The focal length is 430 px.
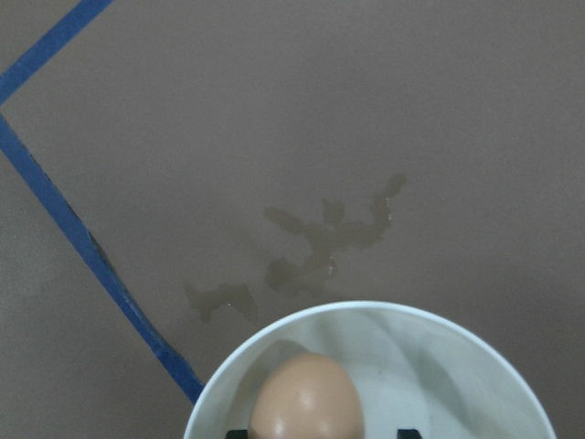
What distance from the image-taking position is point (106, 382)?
0.19 metres

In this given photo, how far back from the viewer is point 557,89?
6.71 inches

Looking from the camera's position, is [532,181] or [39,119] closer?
[532,181]

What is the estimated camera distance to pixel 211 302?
186mm

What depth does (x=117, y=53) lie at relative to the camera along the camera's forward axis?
18.8 centimetres

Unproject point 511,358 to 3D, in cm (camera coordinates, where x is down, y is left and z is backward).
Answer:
(5.6, -9.0, -17.4)

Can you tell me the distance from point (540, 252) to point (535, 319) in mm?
27

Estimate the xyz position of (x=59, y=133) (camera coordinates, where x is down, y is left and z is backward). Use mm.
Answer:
(-40, 105, -191)

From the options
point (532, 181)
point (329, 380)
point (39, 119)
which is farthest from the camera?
point (39, 119)

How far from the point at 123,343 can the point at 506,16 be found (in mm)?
214

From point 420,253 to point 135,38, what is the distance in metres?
0.15

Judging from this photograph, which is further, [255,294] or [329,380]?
[255,294]

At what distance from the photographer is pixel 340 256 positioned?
7.09 inches

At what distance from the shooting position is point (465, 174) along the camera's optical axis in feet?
0.57

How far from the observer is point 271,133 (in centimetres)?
18.2

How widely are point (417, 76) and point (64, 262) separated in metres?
0.17

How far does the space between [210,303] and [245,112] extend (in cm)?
8.4

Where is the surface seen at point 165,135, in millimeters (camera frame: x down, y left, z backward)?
(-38, 56, -187)

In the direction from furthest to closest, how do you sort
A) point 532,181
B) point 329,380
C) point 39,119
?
point 39,119 → point 532,181 → point 329,380

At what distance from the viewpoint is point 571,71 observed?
17.0 centimetres

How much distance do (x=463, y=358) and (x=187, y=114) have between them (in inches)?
5.82

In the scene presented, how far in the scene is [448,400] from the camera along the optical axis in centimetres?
17.1
